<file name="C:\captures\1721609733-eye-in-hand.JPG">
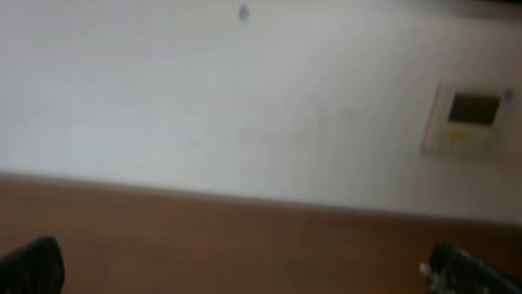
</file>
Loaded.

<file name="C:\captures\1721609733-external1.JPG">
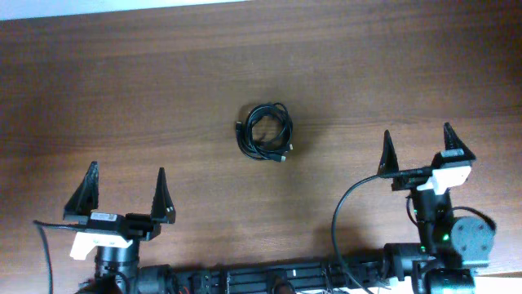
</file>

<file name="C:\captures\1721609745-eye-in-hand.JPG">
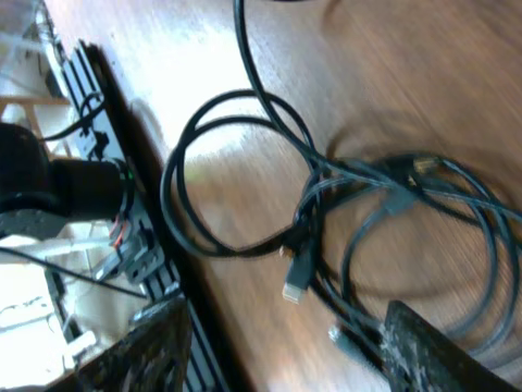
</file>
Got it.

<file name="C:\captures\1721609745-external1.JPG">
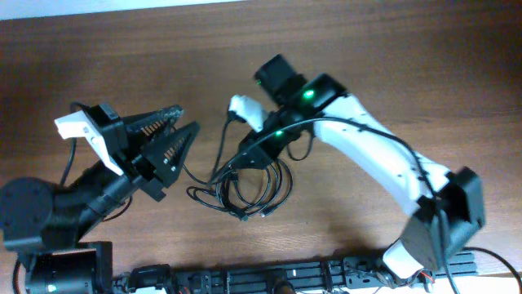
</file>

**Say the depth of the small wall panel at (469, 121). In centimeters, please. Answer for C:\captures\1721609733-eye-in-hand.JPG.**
65.6 centimeters

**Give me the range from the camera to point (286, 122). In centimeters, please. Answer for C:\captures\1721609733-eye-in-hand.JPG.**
65.8 centimeters

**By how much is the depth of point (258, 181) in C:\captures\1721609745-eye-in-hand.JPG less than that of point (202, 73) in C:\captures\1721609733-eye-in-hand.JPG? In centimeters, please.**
30.4 centimeters

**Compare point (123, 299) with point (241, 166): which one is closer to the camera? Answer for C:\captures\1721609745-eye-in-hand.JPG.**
point (241, 166)

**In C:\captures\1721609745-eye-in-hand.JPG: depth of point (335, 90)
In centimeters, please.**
26.9 centimeters

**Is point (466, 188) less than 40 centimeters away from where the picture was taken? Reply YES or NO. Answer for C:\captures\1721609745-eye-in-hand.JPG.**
YES

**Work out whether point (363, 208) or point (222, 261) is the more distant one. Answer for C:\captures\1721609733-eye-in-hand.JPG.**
point (363, 208)

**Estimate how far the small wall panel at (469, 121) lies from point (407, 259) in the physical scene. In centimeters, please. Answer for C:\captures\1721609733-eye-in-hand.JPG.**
26.2 centimeters

